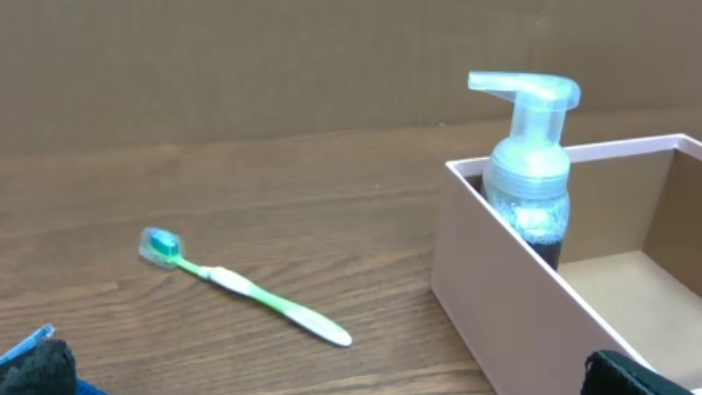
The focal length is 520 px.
### Measured only along the gripper's pointing direction, how far away from the fingertips is the toothbrush located at x=159, y=241 (cm)?
Around 26.3 cm to go.

### lateral delta fingertips to the toothbrush located at x=159, y=241
Answer in cm.
Probably 13.2 cm left.

